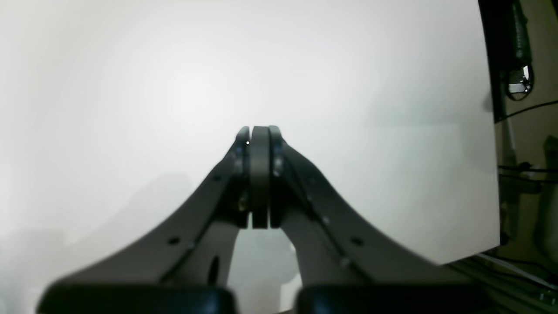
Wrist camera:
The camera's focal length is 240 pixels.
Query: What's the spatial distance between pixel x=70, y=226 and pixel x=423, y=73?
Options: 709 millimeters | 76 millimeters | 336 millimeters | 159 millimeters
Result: 336 millimeters
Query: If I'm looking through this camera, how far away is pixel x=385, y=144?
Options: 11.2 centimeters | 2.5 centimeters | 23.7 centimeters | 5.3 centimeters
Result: 23.7 centimeters
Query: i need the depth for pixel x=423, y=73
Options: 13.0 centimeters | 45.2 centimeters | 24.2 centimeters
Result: 24.2 centimeters
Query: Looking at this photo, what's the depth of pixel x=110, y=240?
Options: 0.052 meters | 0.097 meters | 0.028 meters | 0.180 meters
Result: 0.180 meters
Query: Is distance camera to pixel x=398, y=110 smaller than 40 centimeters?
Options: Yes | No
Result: Yes
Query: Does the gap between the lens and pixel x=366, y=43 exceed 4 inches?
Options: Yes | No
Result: Yes
